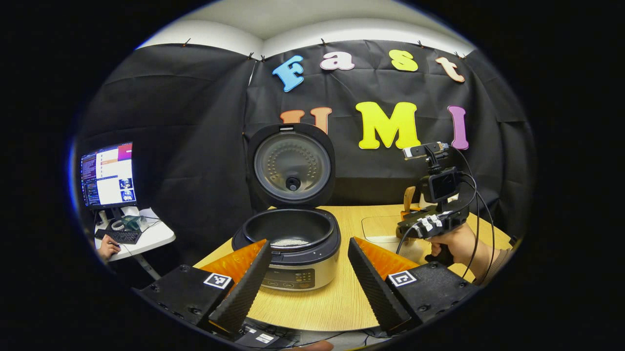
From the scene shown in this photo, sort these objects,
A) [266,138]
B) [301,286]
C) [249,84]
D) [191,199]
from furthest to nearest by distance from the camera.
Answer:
1. [249,84]
2. [191,199]
3. [266,138]
4. [301,286]

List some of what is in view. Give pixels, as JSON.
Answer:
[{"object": "monitor", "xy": [108, 174]}, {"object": "cooker", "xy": [287, 243]}]

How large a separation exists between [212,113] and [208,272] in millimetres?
964

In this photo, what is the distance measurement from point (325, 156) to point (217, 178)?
722mm

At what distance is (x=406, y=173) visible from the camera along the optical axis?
2.238 ft

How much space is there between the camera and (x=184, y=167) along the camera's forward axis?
2.028ft

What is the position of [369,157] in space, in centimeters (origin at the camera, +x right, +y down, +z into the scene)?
(29.3, -11.6, 73.9)

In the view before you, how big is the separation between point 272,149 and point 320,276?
1.046 ft

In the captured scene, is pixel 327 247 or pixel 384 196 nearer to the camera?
pixel 327 247

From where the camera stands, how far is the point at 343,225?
1.908 ft

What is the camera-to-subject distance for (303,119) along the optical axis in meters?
0.815

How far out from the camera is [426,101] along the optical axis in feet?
1.792

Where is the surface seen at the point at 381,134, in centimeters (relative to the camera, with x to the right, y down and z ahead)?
(35.1, -24.6, 69.3)

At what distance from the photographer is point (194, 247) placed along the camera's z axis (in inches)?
25.11

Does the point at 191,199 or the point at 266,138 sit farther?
the point at 191,199

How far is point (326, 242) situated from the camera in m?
0.249

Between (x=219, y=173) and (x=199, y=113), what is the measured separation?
0.423m

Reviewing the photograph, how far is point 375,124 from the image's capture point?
69.6 centimetres
